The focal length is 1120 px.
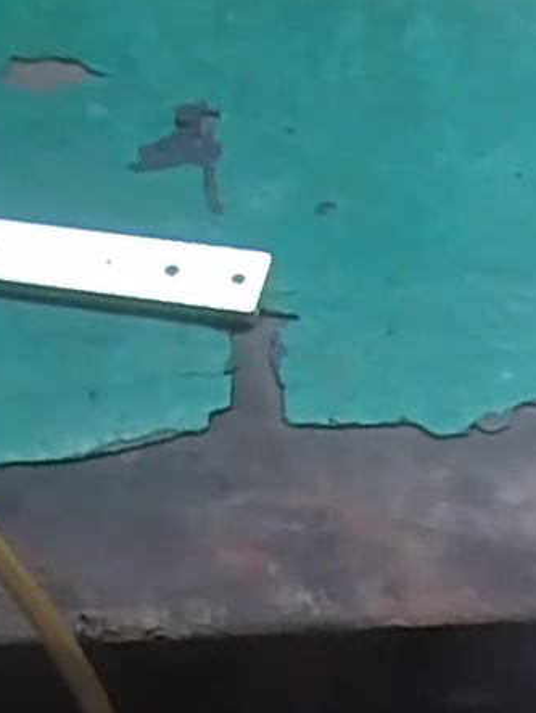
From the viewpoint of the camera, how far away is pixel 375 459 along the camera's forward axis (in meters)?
0.478

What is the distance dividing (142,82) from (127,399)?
0.721 feet

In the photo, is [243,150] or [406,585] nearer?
[406,585]

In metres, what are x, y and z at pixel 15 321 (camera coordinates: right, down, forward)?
(-0.117, -0.016, 0.546)

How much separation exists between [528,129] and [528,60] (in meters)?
0.056

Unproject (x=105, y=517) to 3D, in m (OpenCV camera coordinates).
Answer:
(-0.067, 0.068, 0.475)

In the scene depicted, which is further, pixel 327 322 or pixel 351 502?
pixel 327 322

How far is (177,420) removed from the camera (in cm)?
50.1

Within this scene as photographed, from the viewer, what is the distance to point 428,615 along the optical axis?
0.434 meters

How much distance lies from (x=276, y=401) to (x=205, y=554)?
0.267ft

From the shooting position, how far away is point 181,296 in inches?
21.33

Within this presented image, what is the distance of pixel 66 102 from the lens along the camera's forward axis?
2.090 feet

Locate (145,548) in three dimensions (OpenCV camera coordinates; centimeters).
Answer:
(-5.0, 7.9, 46.4)

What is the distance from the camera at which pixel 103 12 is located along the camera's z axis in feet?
2.243

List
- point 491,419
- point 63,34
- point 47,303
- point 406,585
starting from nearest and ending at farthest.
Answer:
point 406,585 < point 491,419 < point 47,303 < point 63,34

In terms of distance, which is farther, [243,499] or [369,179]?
[369,179]

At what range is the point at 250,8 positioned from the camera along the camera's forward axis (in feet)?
2.250

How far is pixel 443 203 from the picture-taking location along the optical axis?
579mm

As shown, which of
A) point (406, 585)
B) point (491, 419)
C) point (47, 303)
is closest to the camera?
point (406, 585)

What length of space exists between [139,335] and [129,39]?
0.734 feet

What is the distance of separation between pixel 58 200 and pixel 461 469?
0.260 m

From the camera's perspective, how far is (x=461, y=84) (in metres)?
0.640

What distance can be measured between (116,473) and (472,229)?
0.217 m
